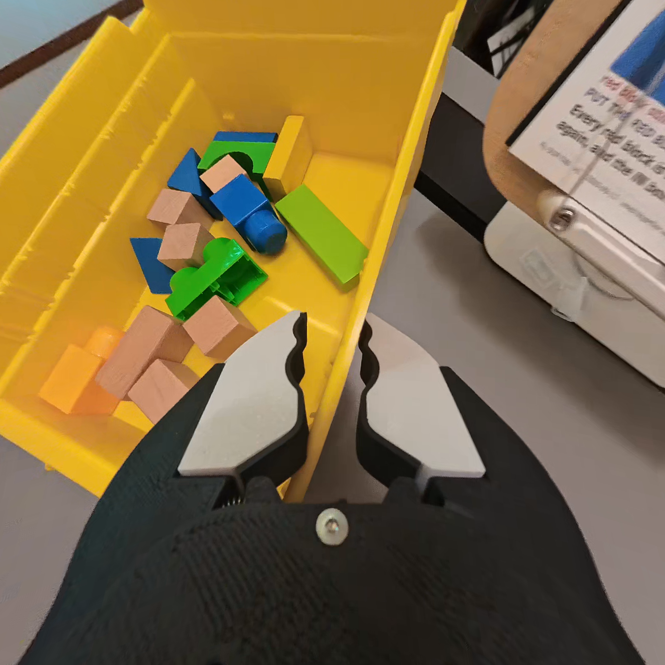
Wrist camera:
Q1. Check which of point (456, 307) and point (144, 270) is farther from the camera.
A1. point (456, 307)

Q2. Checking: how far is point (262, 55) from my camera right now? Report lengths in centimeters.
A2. 19.0

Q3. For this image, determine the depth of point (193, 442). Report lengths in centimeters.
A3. 6.9

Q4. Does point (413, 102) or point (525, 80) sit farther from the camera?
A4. point (413, 102)

